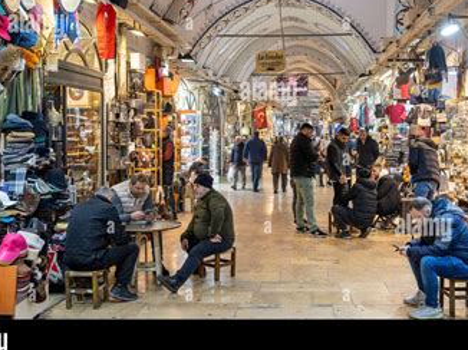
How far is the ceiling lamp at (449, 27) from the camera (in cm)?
798.4
